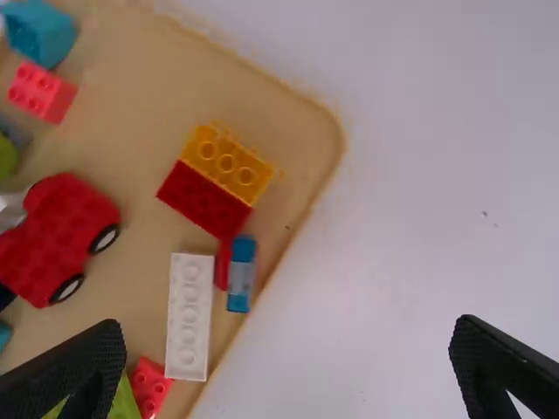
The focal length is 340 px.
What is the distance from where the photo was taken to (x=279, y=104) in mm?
260

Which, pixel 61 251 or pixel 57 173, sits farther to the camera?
pixel 57 173

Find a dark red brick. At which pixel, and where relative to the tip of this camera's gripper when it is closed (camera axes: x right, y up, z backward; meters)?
(204,199), offset (-0.059, 0.044, -0.150)

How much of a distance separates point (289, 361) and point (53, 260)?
0.636 feet

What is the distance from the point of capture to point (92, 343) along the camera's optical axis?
7.9 cm

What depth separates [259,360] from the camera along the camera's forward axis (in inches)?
10.69

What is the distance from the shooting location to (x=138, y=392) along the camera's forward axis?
263mm

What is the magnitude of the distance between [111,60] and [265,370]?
0.27 metres

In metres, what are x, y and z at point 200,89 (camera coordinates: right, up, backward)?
(-0.067, 0.095, -0.262)

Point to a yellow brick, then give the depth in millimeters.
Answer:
(229, 163), 245 millimeters

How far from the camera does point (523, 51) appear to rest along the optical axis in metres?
0.26

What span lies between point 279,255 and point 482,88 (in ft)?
0.66

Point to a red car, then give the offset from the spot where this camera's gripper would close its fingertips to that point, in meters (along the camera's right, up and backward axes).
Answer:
(62,236), offset (-0.165, 0.017, -0.152)

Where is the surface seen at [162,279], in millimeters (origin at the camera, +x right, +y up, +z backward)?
(-99, -53, -270)

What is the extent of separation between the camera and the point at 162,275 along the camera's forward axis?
27.0 cm

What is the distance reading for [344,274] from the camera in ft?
0.87

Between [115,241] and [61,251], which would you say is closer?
[61,251]

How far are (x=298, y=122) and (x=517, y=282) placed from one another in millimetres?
210

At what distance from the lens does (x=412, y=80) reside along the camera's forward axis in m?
0.26

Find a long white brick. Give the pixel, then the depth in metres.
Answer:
(189, 316), 0.256 metres
